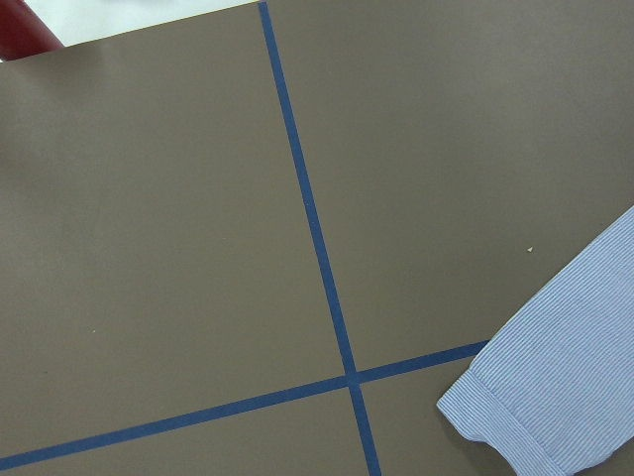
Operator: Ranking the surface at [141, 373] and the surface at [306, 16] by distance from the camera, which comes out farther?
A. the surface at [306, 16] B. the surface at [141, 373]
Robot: A
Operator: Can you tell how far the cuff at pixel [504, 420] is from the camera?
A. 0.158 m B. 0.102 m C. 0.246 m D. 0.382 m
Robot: D
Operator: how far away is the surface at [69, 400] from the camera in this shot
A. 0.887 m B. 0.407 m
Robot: B
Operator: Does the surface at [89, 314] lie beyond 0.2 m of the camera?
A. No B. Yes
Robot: B
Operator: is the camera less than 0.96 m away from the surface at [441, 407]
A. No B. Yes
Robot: B
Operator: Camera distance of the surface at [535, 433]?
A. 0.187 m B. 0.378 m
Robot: B
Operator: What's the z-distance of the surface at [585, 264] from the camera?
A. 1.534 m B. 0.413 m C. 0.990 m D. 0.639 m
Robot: B
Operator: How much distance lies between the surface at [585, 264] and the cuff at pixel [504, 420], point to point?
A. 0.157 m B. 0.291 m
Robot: A
